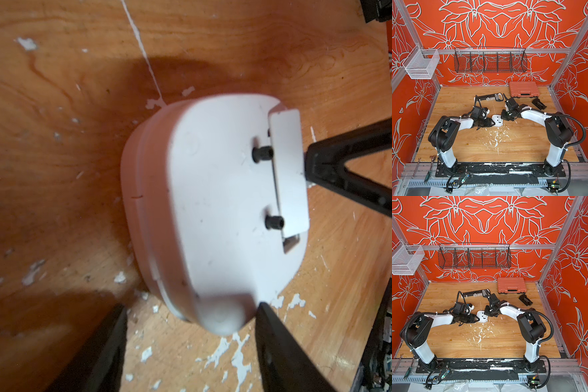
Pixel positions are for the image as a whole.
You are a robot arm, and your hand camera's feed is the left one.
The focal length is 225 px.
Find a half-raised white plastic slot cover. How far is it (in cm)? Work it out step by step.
Location: (287, 167)
Edge pixels: (283, 110), (295, 234)
Span in pixels = sqrt((295 - 283)^2 + (234 - 110)^2) = 125 px
Real span: about 5.7 cm
Depth = focal length * real span / span in pixels = 225 * 5.7 / 125 = 10.3 cm
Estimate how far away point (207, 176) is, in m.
0.08
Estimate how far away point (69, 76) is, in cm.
8.5
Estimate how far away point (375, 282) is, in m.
0.35
